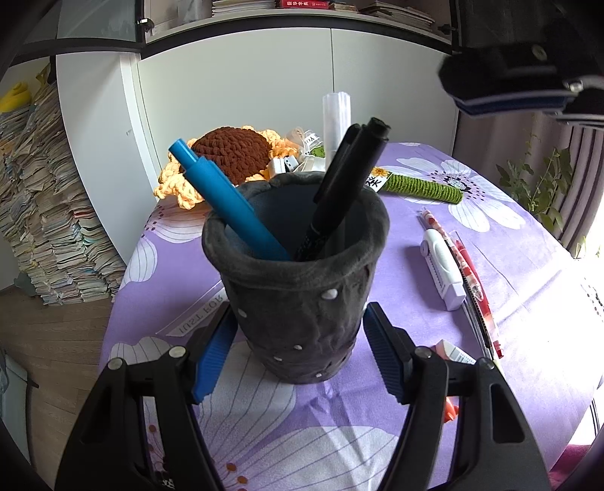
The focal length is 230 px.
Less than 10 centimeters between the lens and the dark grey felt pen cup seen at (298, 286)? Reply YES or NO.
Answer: YES
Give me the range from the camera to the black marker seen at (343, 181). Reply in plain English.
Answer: About 7 centimeters.
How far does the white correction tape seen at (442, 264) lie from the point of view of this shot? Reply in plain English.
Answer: Approximately 16 centimeters.
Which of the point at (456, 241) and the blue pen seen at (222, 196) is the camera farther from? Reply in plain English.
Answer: Farther: the point at (456, 241)
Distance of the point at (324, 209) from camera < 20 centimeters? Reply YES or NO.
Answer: YES
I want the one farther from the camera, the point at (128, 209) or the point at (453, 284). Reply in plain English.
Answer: The farther one is the point at (128, 209).
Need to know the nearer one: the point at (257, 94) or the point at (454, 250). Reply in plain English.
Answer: The point at (454, 250) sits closer.
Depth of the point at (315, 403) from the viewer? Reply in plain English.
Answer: 11 centimeters from the camera.
